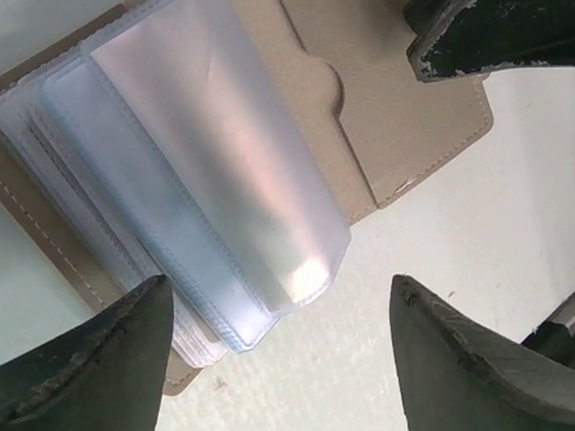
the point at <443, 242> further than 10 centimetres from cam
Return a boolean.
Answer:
True
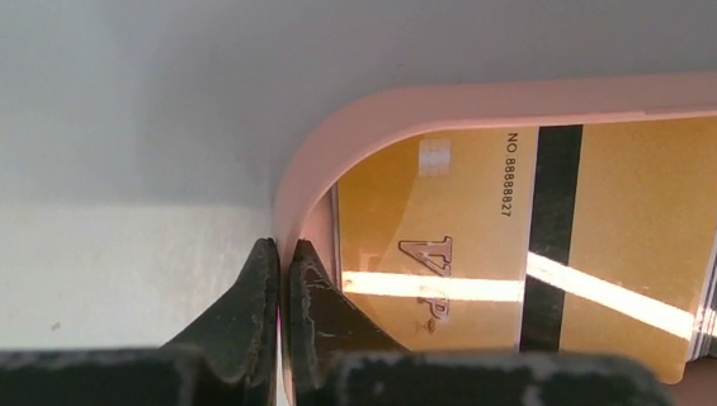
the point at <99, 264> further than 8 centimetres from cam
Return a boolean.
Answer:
True
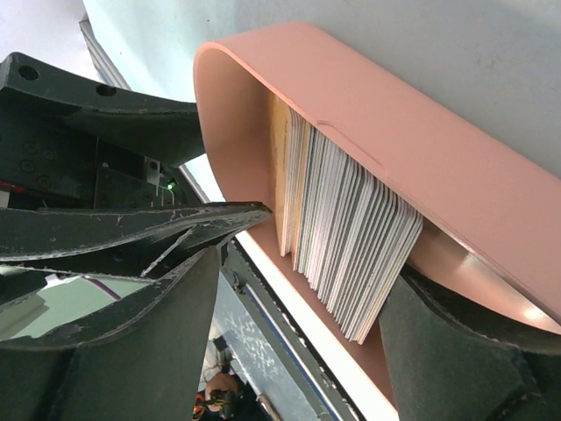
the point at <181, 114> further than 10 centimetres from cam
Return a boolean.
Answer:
True
